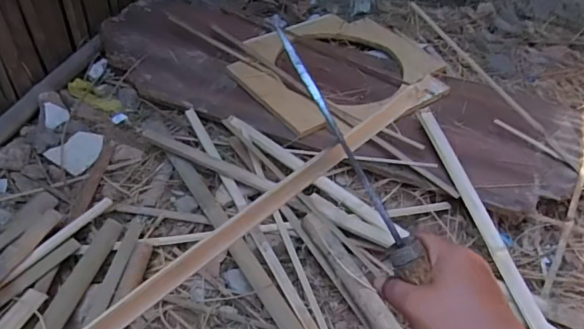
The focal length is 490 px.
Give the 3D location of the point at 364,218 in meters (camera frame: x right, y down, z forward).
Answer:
(0.142, 0.106, 0.949)

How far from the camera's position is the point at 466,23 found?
1.504m

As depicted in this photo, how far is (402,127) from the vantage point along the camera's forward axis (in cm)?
111.5

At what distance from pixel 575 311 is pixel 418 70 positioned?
2.186 ft

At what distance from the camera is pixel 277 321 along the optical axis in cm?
80.8

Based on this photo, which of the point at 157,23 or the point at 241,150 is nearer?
the point at 241,150

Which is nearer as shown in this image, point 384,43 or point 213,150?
point 213,150

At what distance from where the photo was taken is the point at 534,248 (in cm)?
100.3

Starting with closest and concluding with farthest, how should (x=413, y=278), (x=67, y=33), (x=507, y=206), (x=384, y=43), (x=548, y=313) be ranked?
(x=413, y=278), (x=548, y=313), (x=507, y=206), (x=67, y=33), (x=384, y=43)

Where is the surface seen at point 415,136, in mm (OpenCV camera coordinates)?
(276, -63, 1096)

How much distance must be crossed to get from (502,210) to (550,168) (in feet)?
0.518

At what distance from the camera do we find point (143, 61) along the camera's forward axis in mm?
1235

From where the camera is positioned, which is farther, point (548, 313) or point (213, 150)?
point (213, 150)

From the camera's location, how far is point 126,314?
1.075 feet

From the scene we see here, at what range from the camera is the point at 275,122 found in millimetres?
1087

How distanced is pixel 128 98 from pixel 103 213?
367 mm

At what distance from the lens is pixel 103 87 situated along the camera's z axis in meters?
1.233

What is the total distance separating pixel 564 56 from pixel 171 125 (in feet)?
3.721

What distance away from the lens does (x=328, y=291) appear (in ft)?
2.948

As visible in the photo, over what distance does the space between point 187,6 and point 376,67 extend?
59.2 cm

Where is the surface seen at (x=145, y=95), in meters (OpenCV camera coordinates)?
(-0.353, -0.167, 1.179)

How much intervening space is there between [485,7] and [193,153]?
1.082 meters

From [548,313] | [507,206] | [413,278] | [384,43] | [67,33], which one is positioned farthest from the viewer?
[384,43]
